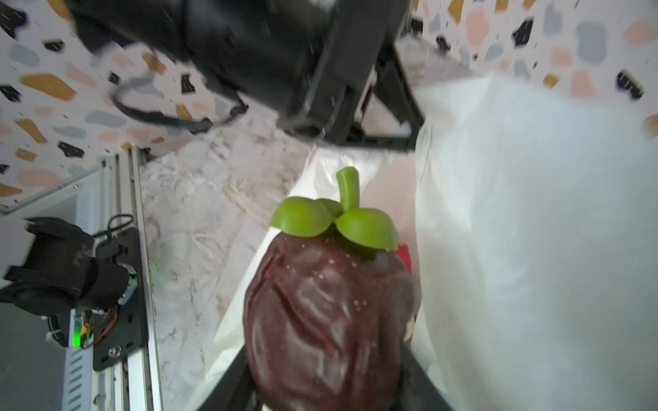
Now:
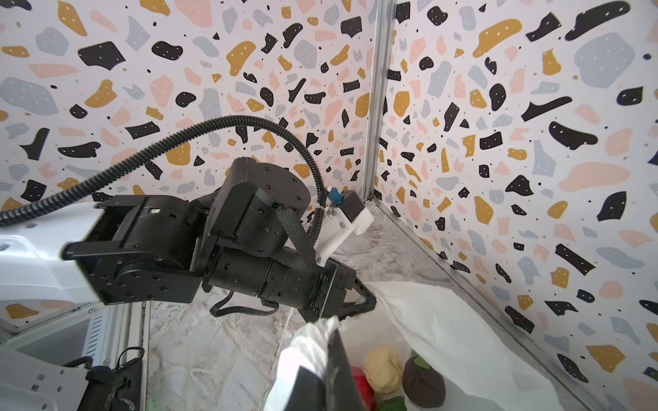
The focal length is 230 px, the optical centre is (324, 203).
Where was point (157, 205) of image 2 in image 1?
moved
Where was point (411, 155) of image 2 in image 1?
out of view
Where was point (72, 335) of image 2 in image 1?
[62, 212]
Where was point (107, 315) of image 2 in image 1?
[94, 191]
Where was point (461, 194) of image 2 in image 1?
out of view
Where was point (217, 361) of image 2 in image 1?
[221, 226]
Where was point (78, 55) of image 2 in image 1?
out of view
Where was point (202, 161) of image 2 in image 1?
out of view
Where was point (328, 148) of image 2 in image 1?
out of view
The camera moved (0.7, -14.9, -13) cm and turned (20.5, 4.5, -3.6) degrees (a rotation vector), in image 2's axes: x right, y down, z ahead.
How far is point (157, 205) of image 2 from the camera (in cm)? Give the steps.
Same point in image 1: it moved, so can't triangulate
Depth by eye ~ 20.2 cm
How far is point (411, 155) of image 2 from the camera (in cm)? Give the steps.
Same point in image 1: out of view, so can't triangulate
Depth by eye ~ 64.9 cm
